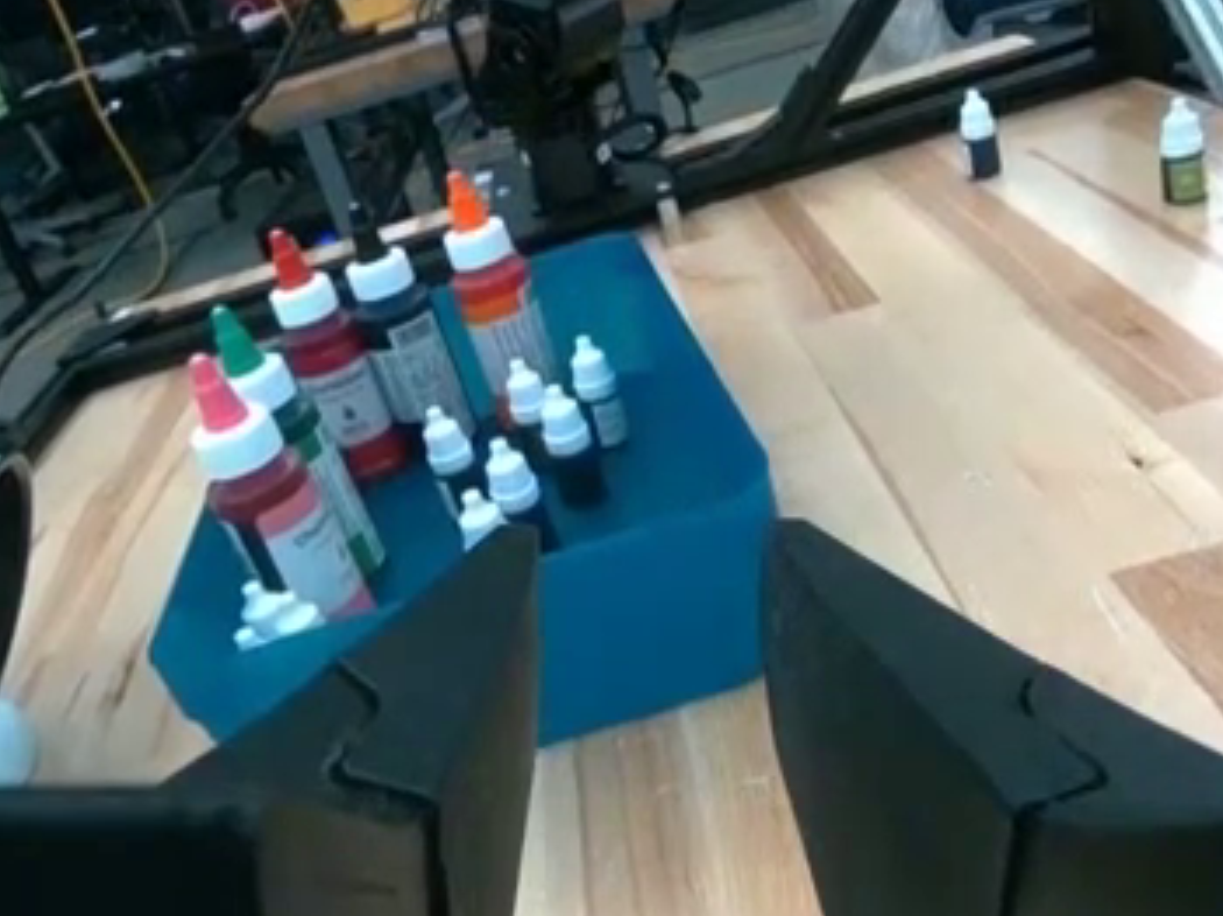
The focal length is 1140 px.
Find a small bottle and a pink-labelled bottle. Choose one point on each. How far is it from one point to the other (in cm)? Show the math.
Small bottle: pixel (571, 456), depth ≈ 44.3 cm
Pink-labelled bottle: pixel (260, 494), depth ≈ 37.0 cm
Gap across the image ≈ 10.3 cm
Depth gap = 44.3 − 37.0 = 7.3 cm
Distance = √(gap across the image² + depth gap²) = √(10.3² + 7.3²) = 12.6 cm
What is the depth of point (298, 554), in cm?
38.0
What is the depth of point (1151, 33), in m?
0.701
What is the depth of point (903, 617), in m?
0.082
